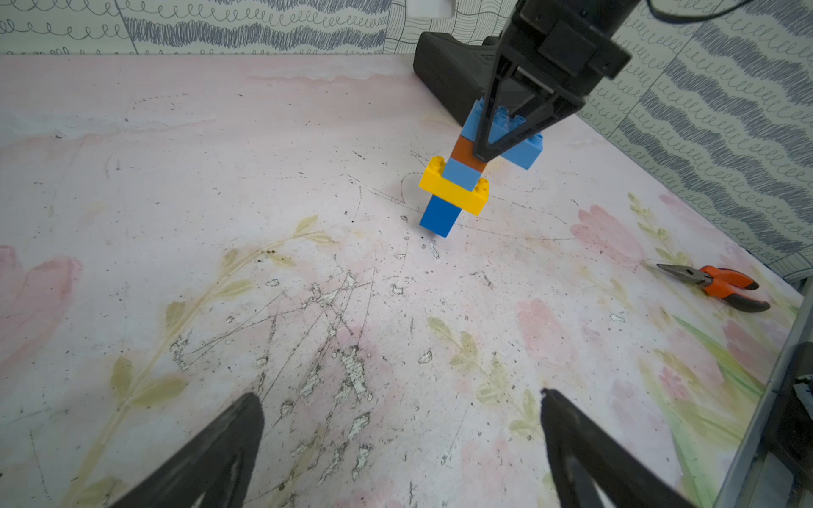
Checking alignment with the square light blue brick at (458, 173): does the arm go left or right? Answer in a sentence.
The square light blue brick at (458, 173) lies to the gripper's right.
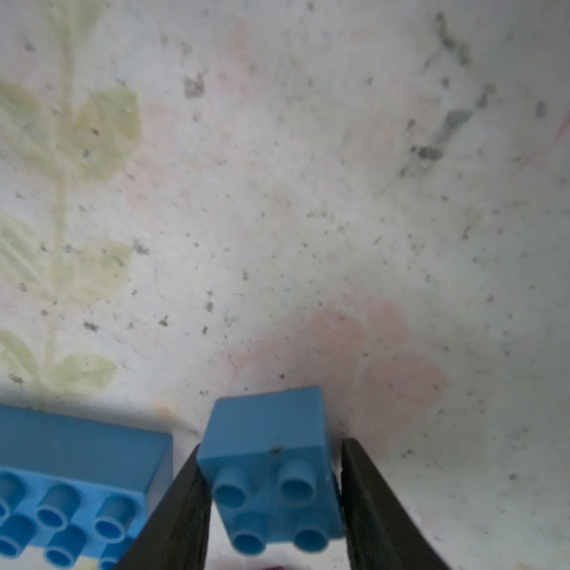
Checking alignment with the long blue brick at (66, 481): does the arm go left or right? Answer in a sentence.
The long blue brick at (66, 481) lies to the gripper's left.
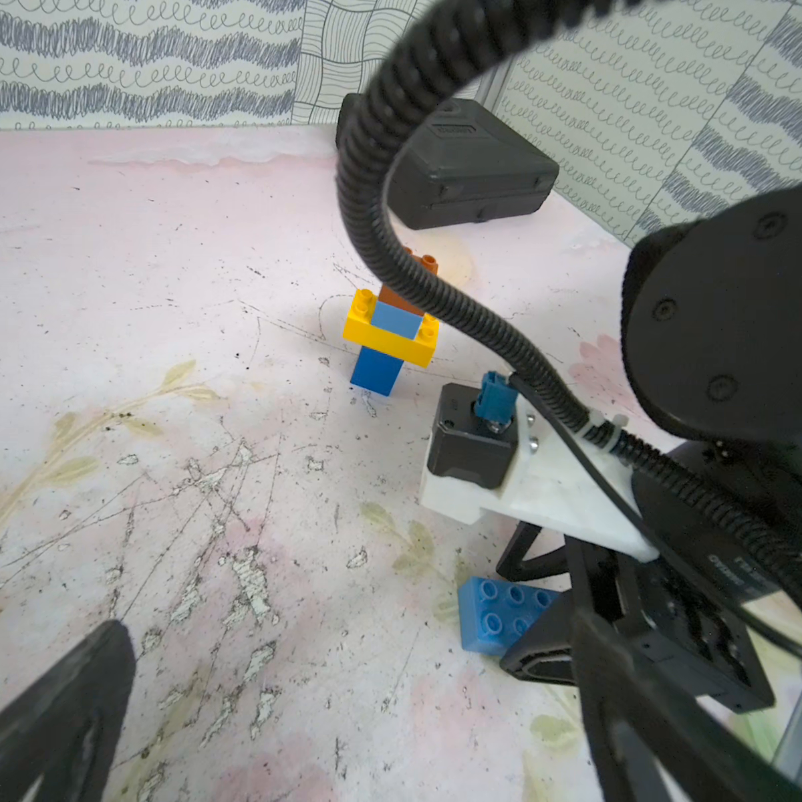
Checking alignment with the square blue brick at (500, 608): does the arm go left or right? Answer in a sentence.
The square blue brick at (500, 608) lies to the gripper's right.
